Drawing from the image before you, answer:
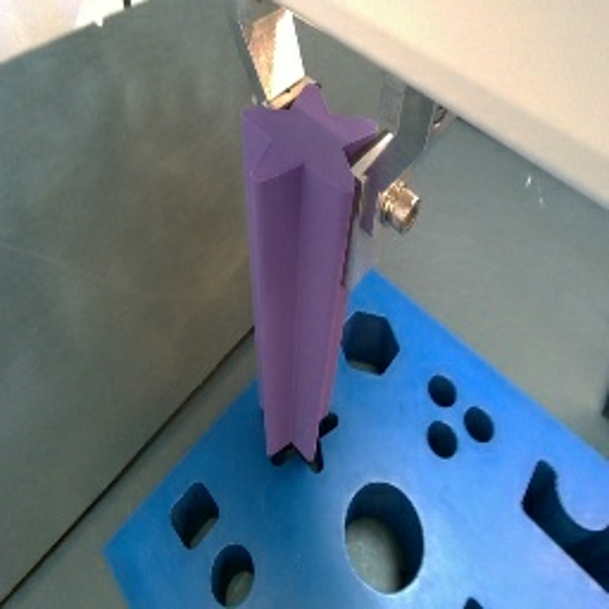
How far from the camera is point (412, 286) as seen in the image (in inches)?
14.03

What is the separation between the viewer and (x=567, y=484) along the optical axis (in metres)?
0.214

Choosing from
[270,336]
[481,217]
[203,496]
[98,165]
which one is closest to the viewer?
[270,336]

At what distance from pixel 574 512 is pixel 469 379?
0.076 metres

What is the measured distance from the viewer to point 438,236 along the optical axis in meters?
0.392

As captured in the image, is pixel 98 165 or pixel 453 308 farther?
pixel 453 308

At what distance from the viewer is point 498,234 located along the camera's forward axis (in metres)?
0.394

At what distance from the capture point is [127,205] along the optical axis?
0.267m

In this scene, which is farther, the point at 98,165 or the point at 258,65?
the point at 98,165

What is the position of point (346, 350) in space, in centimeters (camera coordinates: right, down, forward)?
(3.9, 2.6, 29.9)

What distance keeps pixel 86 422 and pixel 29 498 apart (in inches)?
1.74

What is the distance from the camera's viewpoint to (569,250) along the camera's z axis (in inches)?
15.04

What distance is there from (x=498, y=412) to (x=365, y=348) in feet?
0.333

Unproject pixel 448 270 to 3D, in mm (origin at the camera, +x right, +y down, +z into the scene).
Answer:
(149, -28, 367)

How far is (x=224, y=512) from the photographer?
8.15 inches

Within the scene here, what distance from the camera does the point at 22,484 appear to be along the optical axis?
0.746 ft

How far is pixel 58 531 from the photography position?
0.240m

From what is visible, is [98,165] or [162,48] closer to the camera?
[98,165]

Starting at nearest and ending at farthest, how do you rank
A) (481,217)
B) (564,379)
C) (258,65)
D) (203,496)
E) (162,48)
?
(258,65), (203,496), (162,48), (564,379), (481,217)

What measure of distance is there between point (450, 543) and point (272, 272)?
0.155 m

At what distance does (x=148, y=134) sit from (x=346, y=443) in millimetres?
218

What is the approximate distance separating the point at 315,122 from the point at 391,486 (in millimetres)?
162

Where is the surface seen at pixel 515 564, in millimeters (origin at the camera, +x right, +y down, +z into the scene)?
(114, 102, 194)
